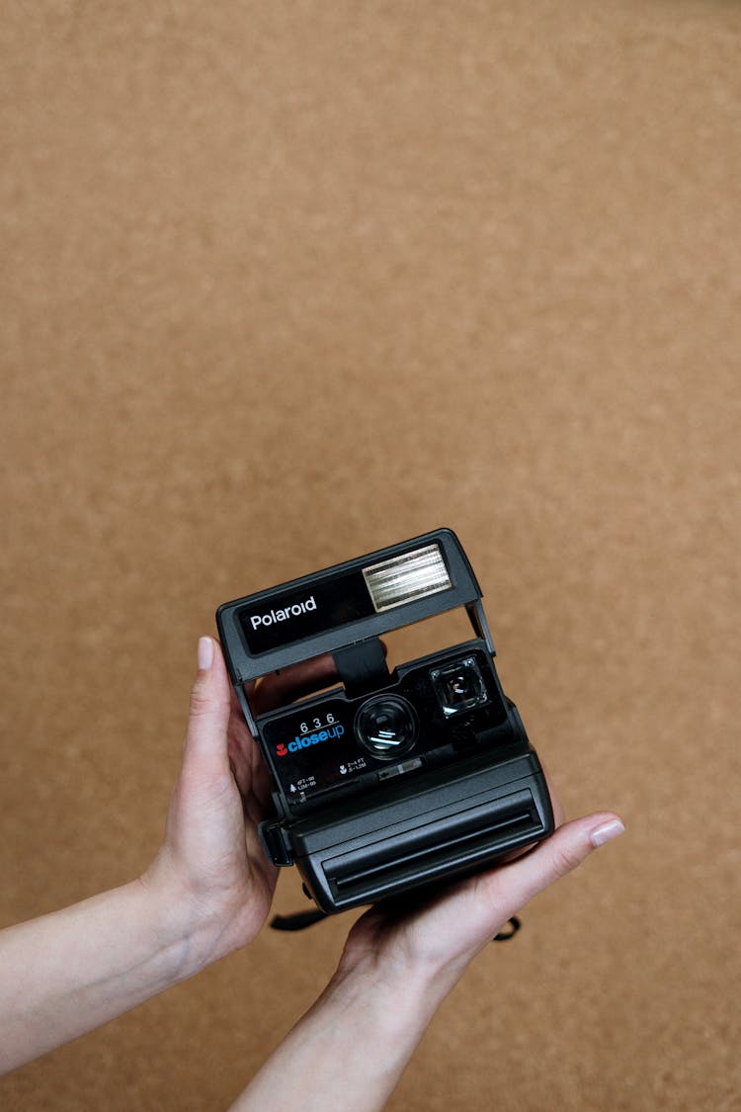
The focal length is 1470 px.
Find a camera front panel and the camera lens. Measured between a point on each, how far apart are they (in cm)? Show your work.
Camera front panel: at (385, 728), depth ≈ 64.9 cm
Camera lens: at (385, 727), depth ≈ 64.9 cm
Offset in the image plane ≈ 0.1 cm
Depth offset = 64.9 - 64.9 = 0.0 cm
Total distance = sqrt(offset in the image plane^2 + depth offset^2) = sqrt(0.1^2 + 0.0^2) = 0.1 cm
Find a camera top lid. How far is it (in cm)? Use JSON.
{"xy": [346, 604], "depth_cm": 64.4}
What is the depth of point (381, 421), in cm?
93.7
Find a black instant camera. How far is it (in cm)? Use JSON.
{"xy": [386, 729], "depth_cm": 64.8}
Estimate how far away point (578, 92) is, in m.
0.95
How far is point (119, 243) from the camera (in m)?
0.96
